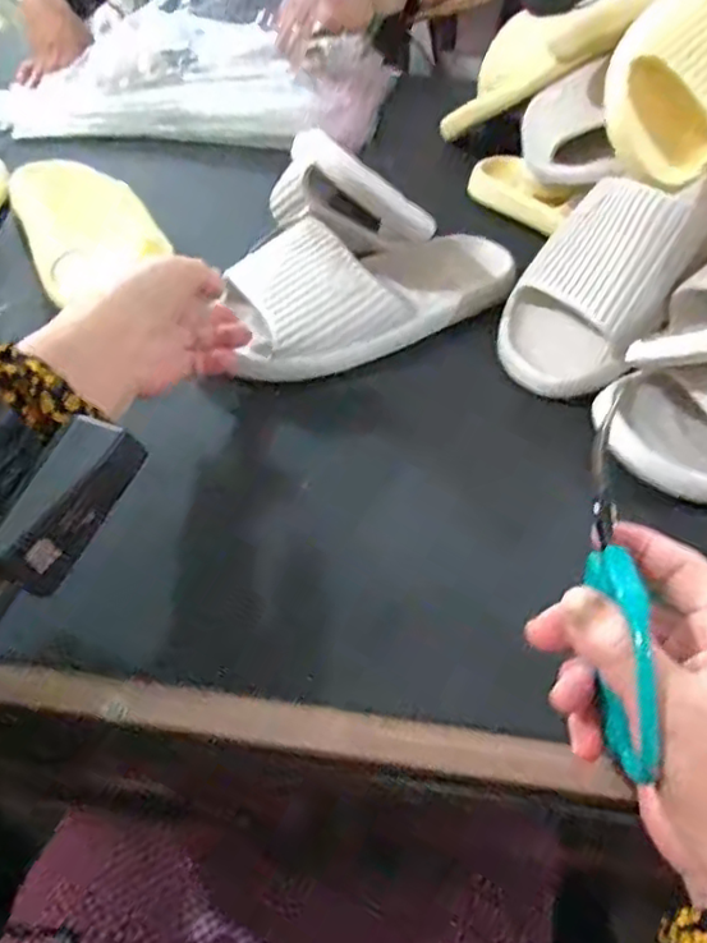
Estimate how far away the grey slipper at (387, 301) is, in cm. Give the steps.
Edges: (225, 301), (514, 266)
True span parallel to the image plane ≈ 21.7 cm
Span in the image = √((514 - 225)² + (301 - 266)²) = 291 px
Focal length ≈ 720 px
Depth = focal length × true span / span in the image = 720 × 21.7 / 291 = 53.7 cm
